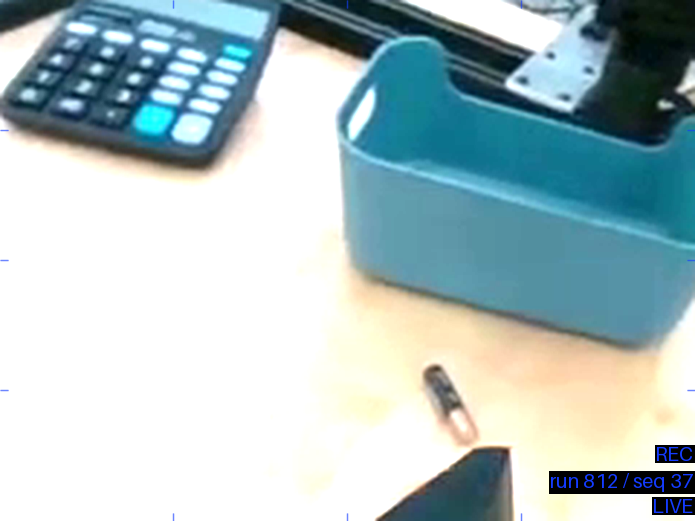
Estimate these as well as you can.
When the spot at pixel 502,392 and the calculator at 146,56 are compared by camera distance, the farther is the calculator at 146,56.
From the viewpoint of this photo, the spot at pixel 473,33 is 719 mm away.
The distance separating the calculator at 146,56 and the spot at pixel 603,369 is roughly 328 mm.
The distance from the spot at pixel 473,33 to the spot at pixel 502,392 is 365 mm.
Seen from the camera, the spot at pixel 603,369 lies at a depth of 460 mm.
